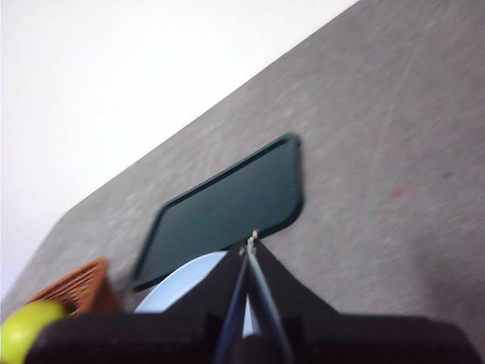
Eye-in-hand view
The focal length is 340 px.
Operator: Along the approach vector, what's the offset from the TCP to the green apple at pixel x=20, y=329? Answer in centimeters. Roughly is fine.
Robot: 20
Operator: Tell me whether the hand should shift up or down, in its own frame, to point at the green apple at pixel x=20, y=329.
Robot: down
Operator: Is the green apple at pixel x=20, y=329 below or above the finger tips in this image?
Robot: below
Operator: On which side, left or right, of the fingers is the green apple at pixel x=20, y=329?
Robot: left
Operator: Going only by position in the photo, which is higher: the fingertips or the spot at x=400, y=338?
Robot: the fingertips
